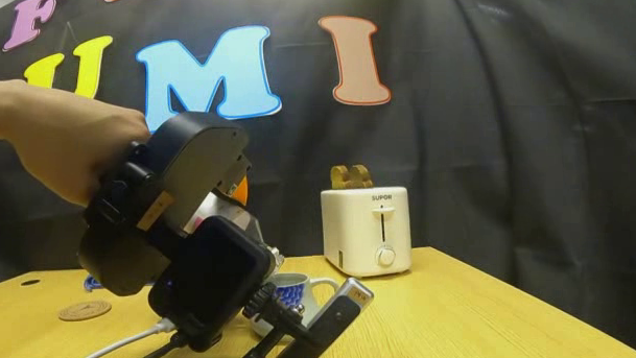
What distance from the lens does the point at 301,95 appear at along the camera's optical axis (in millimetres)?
790

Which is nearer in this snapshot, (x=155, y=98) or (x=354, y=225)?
(x=354, y=225)

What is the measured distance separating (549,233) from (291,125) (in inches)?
25.31

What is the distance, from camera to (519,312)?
332 millimetres

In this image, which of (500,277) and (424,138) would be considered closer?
(500,277)

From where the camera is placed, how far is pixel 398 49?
33.49 inches

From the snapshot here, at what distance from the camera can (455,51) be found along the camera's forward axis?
2.653 feet

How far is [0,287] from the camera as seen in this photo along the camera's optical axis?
532 mm

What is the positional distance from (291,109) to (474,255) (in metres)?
0.592

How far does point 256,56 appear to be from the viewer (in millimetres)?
782

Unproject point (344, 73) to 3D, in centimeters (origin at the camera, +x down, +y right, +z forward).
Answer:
(-30.9, 7.4, 81.7)

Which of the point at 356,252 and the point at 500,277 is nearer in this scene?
the point at 356,252

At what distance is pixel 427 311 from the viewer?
37.1 cm

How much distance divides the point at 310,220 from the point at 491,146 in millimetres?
496

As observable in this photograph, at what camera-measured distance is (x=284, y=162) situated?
771 mm

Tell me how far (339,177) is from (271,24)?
0.517 m

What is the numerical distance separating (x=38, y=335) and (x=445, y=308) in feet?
1.833

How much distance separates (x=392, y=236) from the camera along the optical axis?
1.778ft

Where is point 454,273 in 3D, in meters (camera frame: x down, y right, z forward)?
(0.176, 0.251, 0.541)

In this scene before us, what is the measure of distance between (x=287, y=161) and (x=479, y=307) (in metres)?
0.542

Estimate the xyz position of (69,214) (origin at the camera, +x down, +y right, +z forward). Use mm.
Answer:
(67, -631, 681)
